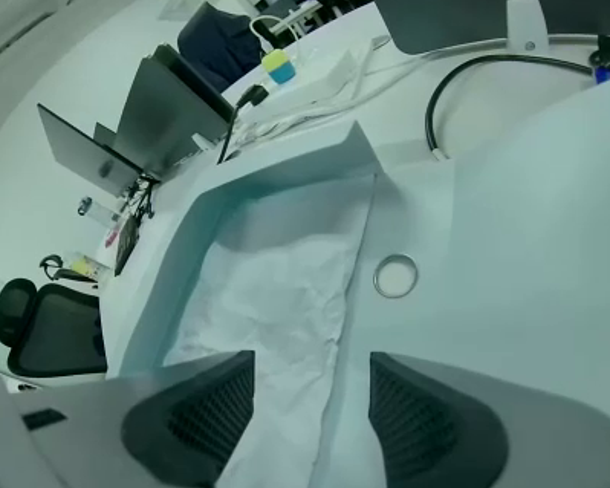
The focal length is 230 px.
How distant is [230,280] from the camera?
22.7 cm

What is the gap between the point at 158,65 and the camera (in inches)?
13.27

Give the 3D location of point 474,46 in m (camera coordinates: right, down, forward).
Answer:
(0.194, -0.226, 0.176)

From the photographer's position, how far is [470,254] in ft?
0.371

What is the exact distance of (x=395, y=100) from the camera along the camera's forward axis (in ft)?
0.707

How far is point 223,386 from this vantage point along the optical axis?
7.4cm

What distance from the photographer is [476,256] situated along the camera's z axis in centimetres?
11.1

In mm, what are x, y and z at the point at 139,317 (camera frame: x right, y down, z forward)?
(-170, 76, 205)

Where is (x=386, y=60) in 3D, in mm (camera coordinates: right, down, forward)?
(118, -269, 272)

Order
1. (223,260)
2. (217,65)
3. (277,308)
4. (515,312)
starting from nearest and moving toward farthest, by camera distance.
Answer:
(515,312) < (277,308) < (223,260) < (217,65)

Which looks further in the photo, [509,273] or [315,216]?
[315,216]

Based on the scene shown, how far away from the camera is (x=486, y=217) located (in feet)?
0.376

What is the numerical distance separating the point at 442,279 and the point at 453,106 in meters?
0.161

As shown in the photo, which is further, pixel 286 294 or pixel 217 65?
pixel 217 65

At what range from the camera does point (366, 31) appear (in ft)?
1.292

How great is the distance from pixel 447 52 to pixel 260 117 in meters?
0.304

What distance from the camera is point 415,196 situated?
5.91 inches

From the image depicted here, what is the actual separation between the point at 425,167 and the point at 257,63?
128.4cm

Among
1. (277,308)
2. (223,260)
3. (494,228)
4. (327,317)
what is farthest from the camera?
(223,260)

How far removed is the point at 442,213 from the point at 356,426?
13.7 centimetres

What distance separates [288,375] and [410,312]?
0.297 feet

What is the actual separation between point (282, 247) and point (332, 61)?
26.9 cm

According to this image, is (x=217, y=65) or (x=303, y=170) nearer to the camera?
(x=303, y=170)
